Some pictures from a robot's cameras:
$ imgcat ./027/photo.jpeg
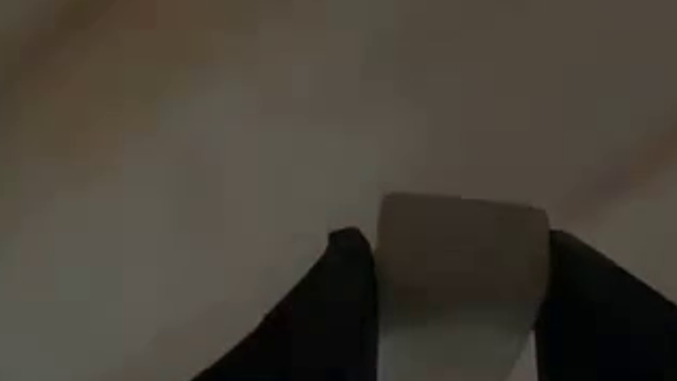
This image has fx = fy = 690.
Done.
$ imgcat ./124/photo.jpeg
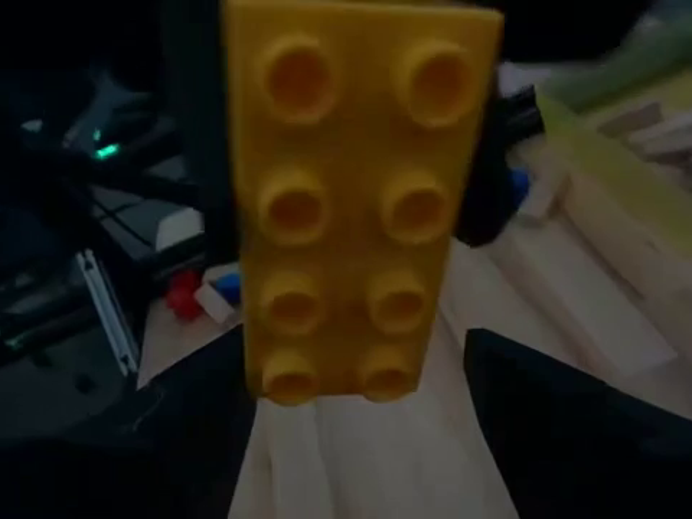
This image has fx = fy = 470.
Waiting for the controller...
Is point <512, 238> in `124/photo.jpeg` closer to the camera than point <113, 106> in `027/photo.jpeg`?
no
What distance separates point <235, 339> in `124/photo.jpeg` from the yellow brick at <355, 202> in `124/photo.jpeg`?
about 43 mm
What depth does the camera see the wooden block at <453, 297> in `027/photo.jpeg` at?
about 95 mm
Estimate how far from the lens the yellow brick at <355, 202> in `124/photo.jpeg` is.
about 68 mm
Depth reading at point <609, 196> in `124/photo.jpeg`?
about 464 mm
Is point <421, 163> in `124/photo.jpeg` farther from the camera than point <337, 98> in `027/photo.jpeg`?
no
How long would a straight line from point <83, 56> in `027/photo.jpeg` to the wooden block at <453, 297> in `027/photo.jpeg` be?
about 141 mm
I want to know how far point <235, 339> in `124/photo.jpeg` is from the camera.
about 94 mm
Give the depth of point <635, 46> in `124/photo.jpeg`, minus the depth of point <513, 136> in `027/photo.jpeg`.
350 mm
